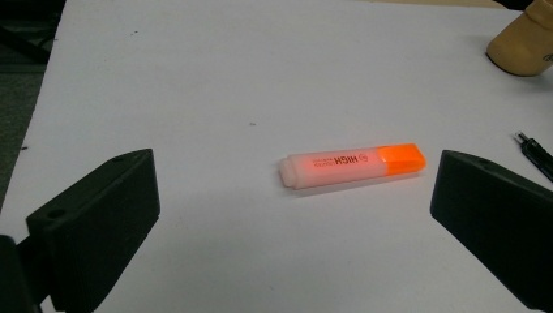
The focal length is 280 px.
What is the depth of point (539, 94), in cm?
35.7
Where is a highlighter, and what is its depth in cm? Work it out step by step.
Position in the image: (352, 164)
Opposite edges: (351, 150), (354, 180)
Span in pixels = sqrt((354 - 351)**2 + (180 - 150)**2) = 30 px
Real span ~ 2.3 cm
Distance = focal length * real span / span in pixels = 280 * 2.3 / 30 = 21.5 cm
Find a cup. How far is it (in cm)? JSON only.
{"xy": [522, 43], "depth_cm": 35.5}
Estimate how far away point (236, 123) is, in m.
0.23
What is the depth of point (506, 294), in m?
0.19
